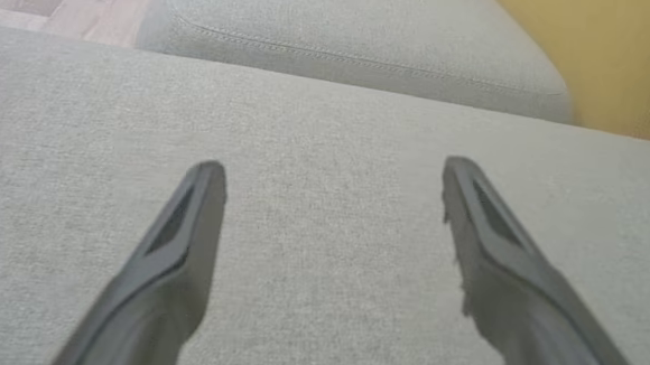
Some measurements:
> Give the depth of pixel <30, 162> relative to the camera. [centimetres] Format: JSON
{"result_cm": 29.5}
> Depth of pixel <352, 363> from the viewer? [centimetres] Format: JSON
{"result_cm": 24.7}
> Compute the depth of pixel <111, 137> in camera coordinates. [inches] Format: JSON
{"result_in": 12.9}
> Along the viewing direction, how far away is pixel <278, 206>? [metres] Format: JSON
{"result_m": 0.311}
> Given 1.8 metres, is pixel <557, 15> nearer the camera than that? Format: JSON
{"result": true}
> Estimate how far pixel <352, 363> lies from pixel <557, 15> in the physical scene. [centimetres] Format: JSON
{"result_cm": 76.9}
